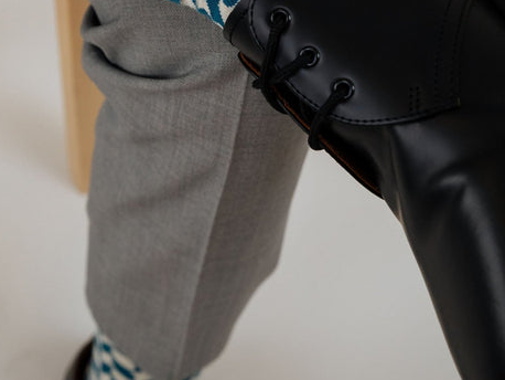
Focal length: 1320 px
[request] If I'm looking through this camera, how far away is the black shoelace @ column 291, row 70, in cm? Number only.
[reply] 55.5
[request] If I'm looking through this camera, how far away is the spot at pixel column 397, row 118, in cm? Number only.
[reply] 53.9
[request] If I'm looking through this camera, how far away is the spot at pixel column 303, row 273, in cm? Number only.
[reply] 96.1
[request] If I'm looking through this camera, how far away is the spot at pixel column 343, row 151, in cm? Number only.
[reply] 57.0
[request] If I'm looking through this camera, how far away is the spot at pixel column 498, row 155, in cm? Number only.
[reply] 52.5
